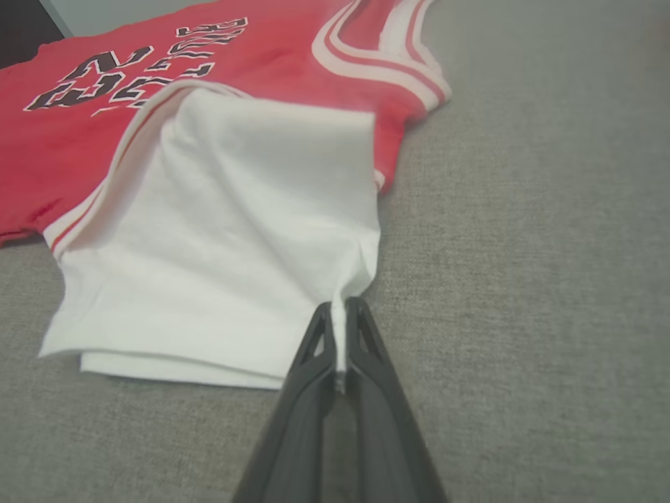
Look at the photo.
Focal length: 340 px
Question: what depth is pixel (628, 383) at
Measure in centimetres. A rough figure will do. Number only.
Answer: 8

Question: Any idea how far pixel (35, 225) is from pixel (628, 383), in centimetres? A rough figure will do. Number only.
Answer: 22

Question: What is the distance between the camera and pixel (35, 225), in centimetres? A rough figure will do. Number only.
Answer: 15

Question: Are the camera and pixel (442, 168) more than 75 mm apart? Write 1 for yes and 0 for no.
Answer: 1

